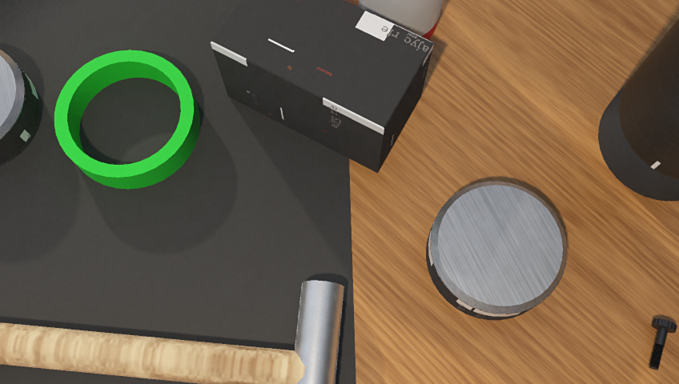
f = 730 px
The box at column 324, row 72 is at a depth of 44.1 cm.
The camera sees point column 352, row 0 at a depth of 54.7 cm.
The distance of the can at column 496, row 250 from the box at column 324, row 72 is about 15.1 cm.
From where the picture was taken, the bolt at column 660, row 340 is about 45.8 cm away.
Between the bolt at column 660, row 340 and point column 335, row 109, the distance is 24.9 cm.
